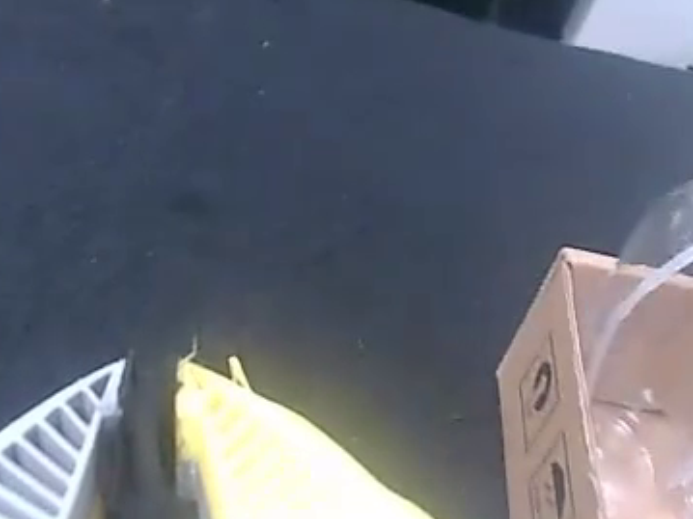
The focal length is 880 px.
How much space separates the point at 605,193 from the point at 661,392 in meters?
0.107

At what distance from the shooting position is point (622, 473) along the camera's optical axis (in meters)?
0.261

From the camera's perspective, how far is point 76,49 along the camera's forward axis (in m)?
0.334

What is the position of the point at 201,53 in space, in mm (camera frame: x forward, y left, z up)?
(352, 59, 84)

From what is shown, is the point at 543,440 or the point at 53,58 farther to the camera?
the point at 53,58

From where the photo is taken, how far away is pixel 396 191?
0.323 meters

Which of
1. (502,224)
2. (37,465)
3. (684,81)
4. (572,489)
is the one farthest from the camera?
(684,81)

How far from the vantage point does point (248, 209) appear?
29.7cm

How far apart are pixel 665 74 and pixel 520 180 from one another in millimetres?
128

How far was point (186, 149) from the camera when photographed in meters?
0.310

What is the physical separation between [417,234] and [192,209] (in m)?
0.079

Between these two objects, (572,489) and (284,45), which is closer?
(572,489)

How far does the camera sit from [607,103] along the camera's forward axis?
399mm

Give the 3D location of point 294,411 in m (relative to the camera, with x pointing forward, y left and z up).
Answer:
(0.247, 0.015, -0.042)

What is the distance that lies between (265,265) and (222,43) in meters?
0.123

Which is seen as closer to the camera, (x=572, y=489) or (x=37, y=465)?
(x=37, y=465)

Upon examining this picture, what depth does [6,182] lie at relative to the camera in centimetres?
27.6

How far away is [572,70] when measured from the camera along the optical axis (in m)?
0.411

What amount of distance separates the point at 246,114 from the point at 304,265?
7.7 centimetres

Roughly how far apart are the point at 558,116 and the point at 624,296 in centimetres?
15.8

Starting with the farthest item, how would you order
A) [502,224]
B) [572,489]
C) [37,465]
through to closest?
[502,224] > [572,489] > [37,465]

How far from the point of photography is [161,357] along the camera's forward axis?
0.247 metres

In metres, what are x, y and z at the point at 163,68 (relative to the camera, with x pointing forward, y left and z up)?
(0.338, 0.072, 0.076)
